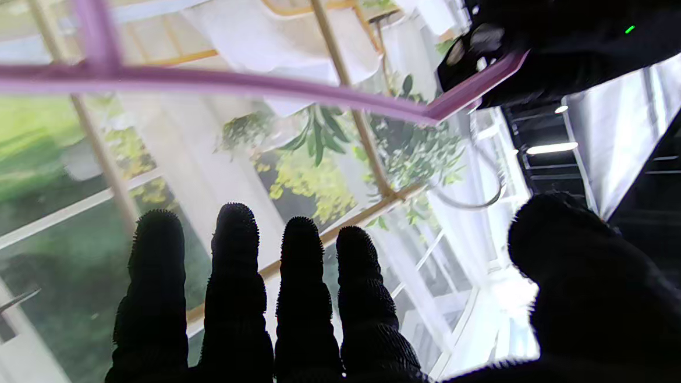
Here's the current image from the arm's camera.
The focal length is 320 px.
### How far does the camera sit from pixel column 100, row 299 in millimetres?
about 376 millimeters

### Pixel column 435, row 205 is how far from the camera in millimetres?
about 796 millimeters

### Could you work out the distance between pixel column 449, row 236 and pixel column 435, row 205 in millimetres?
about 86 millimeters

### Need the farther of pixel column 206, row 45 and pixel column 449, row 236 from the camera.
pixel column 449, row 236

